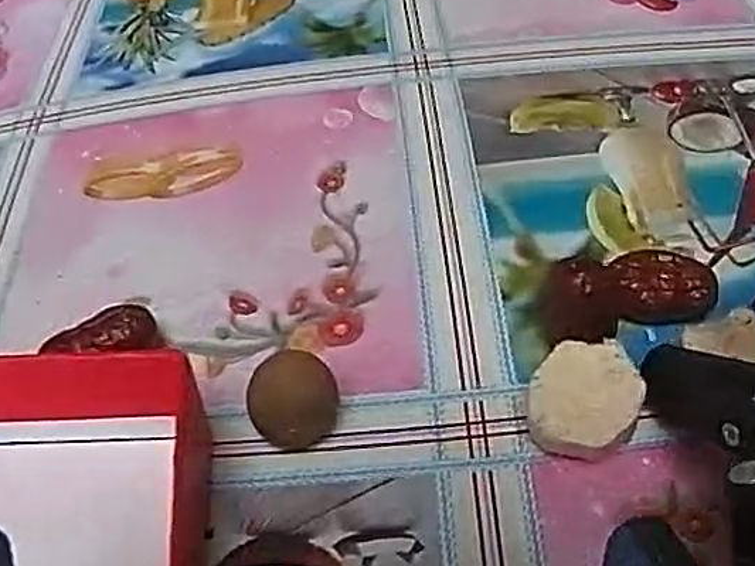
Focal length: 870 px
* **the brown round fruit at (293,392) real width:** 2.1 centimetres
